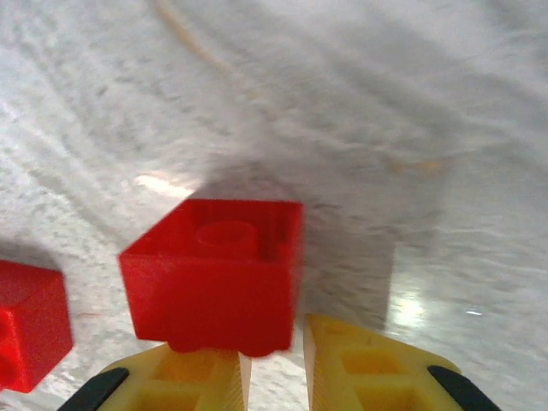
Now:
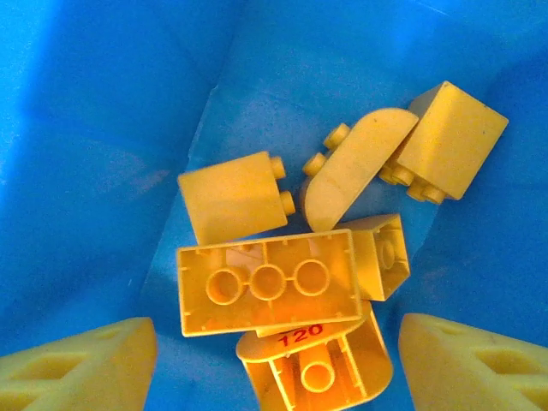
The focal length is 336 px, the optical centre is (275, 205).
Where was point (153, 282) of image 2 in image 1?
out of view
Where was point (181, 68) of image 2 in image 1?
out of view
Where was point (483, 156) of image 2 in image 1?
out of view
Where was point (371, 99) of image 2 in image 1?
out of view
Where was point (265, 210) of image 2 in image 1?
out of view
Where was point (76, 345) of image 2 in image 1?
on the gripper
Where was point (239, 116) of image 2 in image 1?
out of view
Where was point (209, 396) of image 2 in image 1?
out of view
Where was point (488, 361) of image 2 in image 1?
on the gripper
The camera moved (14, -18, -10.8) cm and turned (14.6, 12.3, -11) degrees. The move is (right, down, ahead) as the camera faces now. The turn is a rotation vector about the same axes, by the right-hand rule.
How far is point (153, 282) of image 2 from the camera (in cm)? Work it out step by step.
Match in image 1: out of view, so can't triangulate
Depth ≈ 17.1 cm
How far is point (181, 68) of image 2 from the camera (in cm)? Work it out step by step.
Match in image 1: out of view, so can't triangulate
Depth ≈ 11.8 cm
